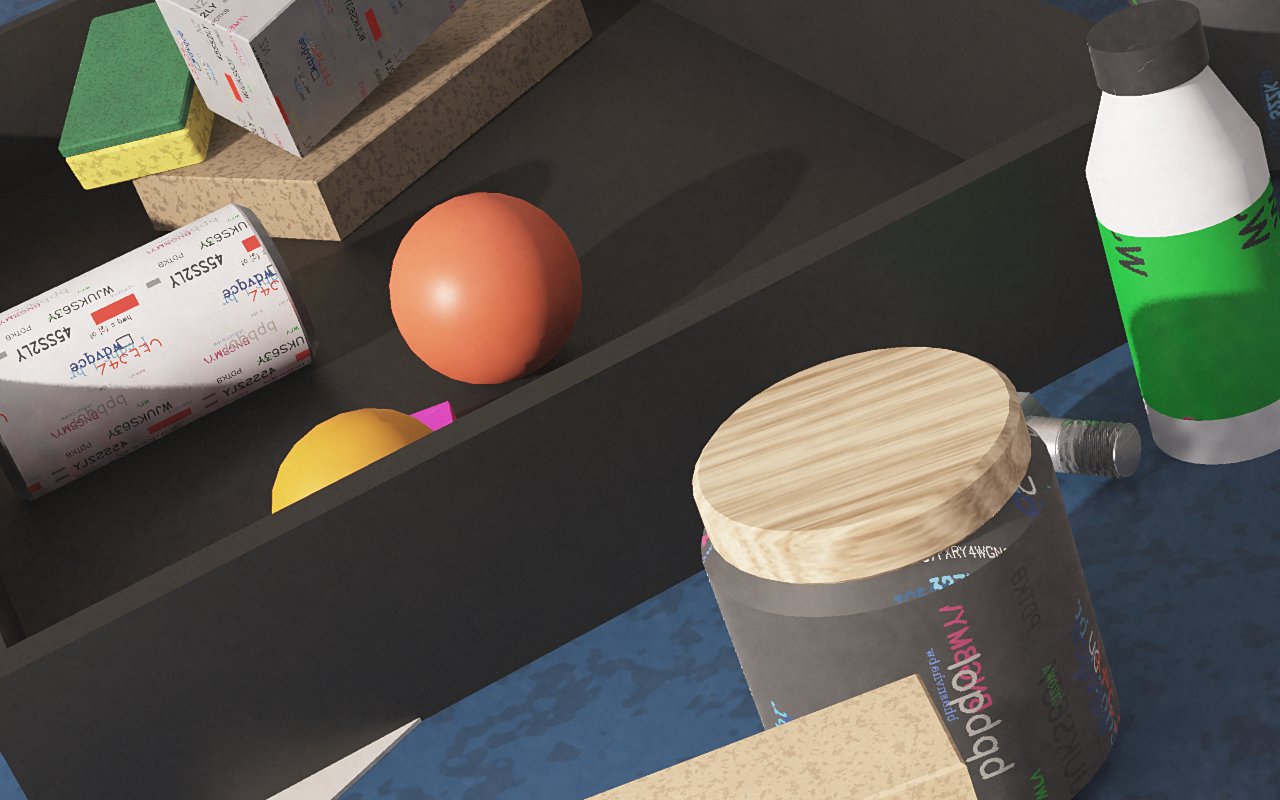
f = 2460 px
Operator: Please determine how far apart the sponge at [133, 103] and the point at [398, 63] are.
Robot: 117 mm
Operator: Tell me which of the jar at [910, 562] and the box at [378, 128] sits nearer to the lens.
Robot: The jar
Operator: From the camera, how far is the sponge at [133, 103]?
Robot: 1065 mm
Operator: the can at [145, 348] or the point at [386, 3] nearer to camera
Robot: The can at [145, 348]
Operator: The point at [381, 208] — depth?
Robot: 1035 mm
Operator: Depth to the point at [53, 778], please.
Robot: 668 mm
